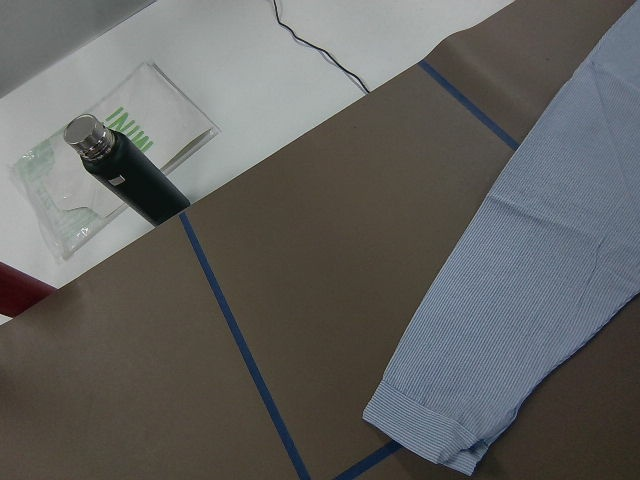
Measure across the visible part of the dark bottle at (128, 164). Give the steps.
True span ≈ 7.0 cm
Endpoints: (106, 186), (141, 152)
Apparent span = √((141 − 106)² + (186 − 152)²) = 49 px
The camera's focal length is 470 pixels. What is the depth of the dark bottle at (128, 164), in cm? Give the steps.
Depth = focal length × true span / apparent span = 470 × 7.0 / 49 = 67.1 cm
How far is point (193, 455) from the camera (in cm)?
49.8
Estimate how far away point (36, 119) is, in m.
1.01
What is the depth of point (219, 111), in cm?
87.5
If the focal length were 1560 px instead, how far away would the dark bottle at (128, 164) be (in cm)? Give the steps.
Depth = focal length × true span / apparent span = 1560 × 7.0 / 49 = 222.9 cm
